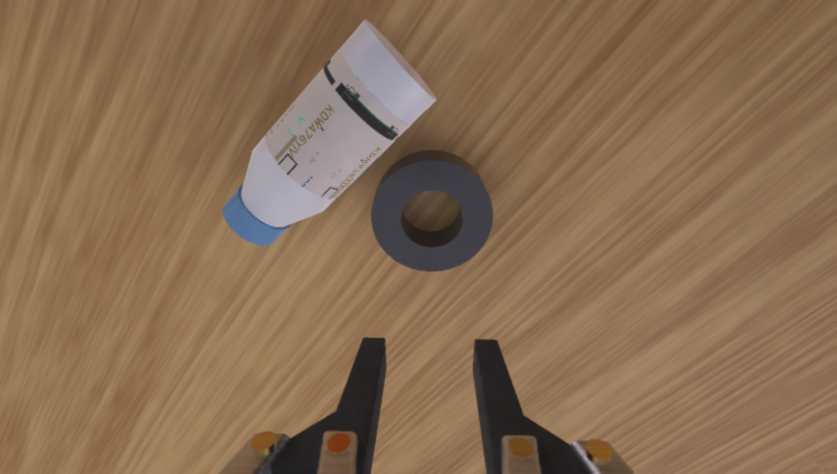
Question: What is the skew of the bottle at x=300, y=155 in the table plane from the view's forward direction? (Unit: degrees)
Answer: 45 degrees

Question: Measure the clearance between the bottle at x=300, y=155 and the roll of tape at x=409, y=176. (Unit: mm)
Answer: 11 millimeters

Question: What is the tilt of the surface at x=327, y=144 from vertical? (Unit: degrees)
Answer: 88 degrees

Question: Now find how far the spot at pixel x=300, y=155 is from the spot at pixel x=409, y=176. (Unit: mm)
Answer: 52 millimeters

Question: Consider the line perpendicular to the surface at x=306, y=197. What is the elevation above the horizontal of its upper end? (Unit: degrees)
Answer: 63 degrees

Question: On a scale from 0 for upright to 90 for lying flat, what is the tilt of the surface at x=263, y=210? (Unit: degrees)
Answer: 69 degrees

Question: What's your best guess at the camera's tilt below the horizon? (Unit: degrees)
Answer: 63 degrees

